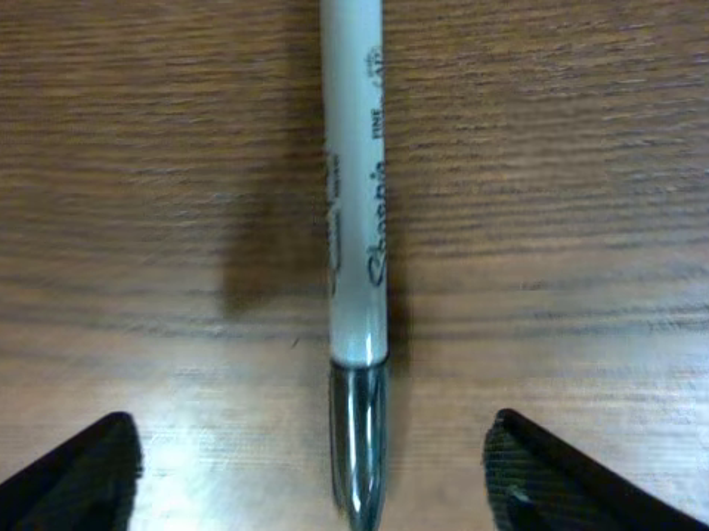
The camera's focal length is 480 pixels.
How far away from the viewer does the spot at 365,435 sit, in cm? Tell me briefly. The distance from the camera to the spot at 365,435 is 10.9 cm.
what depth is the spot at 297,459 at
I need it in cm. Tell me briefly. Relative to the camera, the spot at 297,459 sits at a depth of 12.4 cm.
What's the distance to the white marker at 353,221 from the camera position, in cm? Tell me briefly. The white marker at 353,221 lies at roughly 9.4 cm from the camera.
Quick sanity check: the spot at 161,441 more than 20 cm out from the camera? no
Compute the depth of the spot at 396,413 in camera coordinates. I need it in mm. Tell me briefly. The distance from the camera to the spot at 396,413 is 118 mm.
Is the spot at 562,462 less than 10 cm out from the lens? yes
